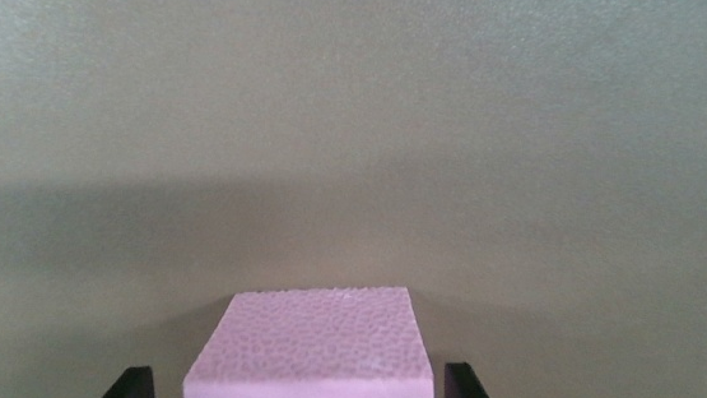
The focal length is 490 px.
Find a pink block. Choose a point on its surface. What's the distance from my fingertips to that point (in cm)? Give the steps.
Where the fingertips would meet: at (301, 371), depth: about 16.4 cm
Pink block: at (310, 382), depth: about 11.7 cm
Ahead = object depth - fingertip depth = 11.7 - 16.4 = -4.7 cm
Right of the fingertips: about 0.5 cm
Down from the fingertips: about -1.5 cm
Distance = sqrt(ahead^2 + right^2 + down^2) = sqrt((-4.7)^2 + 0.5^2 + (-1.5)^2) = 5.0 cm
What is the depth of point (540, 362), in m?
0.174
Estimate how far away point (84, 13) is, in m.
0.158
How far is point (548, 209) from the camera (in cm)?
16.5
